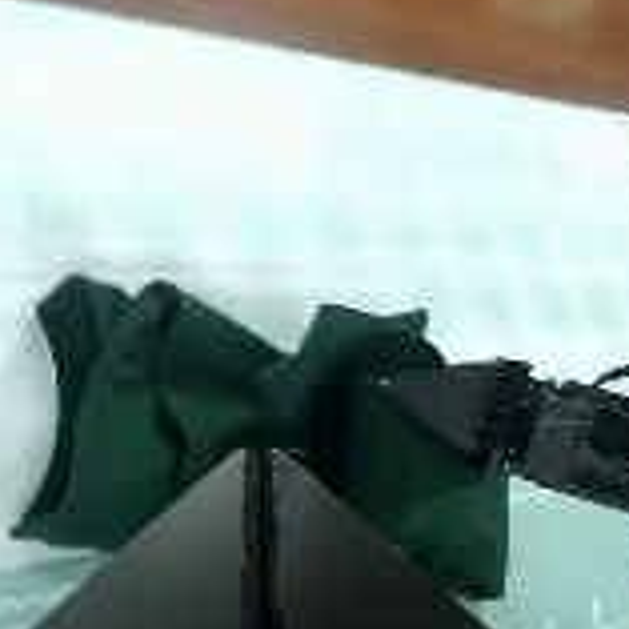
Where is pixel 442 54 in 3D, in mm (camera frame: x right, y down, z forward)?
(117, -238, 889)

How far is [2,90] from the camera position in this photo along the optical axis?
0.599 m

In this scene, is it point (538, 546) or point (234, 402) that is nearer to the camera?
point (234, 402)

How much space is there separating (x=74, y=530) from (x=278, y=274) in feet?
0.825

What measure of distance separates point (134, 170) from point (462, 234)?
31.8 cm

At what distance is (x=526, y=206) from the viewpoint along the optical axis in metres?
0.917

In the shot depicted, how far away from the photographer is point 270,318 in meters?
0.667

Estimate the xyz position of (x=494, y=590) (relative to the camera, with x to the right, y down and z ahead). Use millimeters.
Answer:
(129, 198, 690)

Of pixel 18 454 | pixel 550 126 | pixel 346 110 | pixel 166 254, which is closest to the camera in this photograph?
pixel 18 454

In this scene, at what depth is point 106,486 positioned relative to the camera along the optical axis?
522mm

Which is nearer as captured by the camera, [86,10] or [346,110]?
[86,10]

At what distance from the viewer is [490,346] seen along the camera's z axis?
804 mm

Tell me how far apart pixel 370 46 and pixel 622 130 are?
0.394 metres

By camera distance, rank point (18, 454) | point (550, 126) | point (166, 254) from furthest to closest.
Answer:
point (550, 126), point (166, 254), point (18, 454)

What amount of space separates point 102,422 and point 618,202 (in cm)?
68.6

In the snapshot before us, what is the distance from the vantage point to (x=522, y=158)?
947mm

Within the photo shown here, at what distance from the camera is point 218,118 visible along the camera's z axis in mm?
707

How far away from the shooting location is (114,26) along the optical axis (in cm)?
67.7

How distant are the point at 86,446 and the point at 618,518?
499 mm

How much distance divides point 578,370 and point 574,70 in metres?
0.328

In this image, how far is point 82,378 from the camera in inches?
21.48

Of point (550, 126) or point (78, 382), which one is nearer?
point (78, 382)

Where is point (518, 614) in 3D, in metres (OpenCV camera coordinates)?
(0.150, 0.220, 0.707)
